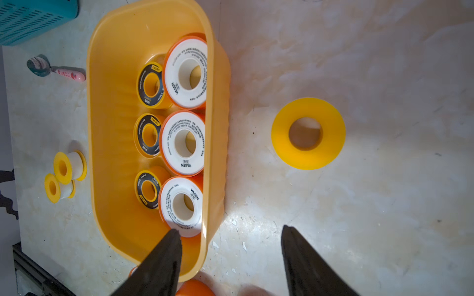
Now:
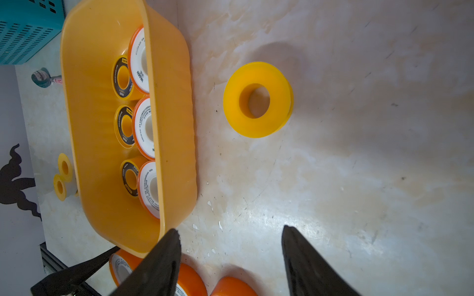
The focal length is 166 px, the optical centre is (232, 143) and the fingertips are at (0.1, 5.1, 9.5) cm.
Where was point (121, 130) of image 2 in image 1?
[141, 138]
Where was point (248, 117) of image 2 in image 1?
[297, 148]
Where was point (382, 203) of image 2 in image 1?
[416, 241]
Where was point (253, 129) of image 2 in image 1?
[301, 160]
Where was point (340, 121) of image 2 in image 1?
[383, 162]
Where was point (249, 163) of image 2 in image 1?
[284, 189]
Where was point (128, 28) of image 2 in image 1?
[165, 36]
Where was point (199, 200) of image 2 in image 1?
[223, 218]
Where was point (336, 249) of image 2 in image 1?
[366, 279]
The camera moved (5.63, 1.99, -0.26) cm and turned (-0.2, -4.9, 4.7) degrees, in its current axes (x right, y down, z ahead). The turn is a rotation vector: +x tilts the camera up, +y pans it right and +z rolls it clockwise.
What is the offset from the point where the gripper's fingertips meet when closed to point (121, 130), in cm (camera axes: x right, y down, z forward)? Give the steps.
Match in image 1: (141, 138)
Lens distortion: small
With the camera's turn undone = (141, 138) rotated by (0.2, 4.9, -4.7) degrees = (159, 144)
Disparity in x = 159 - 121 = 38 px
Pixels from centre = 159 - 232 = -73 px
Depth = (focal length * move right - pixels from centre * move ahead) / disparity = (166 * 5.63 - (-73) * (-0.26)) / 38 = (934.58 - 18.98) / 38 = 915.6 / 38 = 24.1 cm
Right of the camera = (x - centre x) * depth / focal length = (121 - 232) * 24.1 / 166 = -16.1 cm
Down from the camera = (y - centre y) * depth / focal length = (130 - 143) * 24.1 / 166 = -1.9 cm
Offset = (right, down, depth) - fingertips = (-16.1, -1.9, 24.1) - (0.1, 5.1, 9.5) = (-16.2, -7.0, 14.6) cm
Would closing now pinch that exact spot? no
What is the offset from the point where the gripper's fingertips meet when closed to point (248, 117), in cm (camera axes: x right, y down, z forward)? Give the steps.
Match in image 1: (297, 148)
Lens distortion: small
With the camera's turn undone = (297, 148) rotated by (0.2, 4.9, -4.7) degrees = (314, 141)
Disparity in x = 314 - 248 = 66 px
Pixels from centre = 314 - 232 = 82 px
Depth = (focal length * move right - pixels from centre * move ahead) / disparity = (166 * 5.63 - 82 * (-0.26)) / 66 = (934.58 - (-21.32)) / 66 = 955.9 / 66 = 14.5 cm
Right of the camera ≈ 1.5 cm
Down from the camera ≈ -2.1 cm
Offset = (right, down, depth) - fingertips = (1.5, -2.1, 14.5) - (0.1, 5.1, 9.5) = (1.4, -7.2, 5.0) cm
Would closing now pinch that exact spot? no
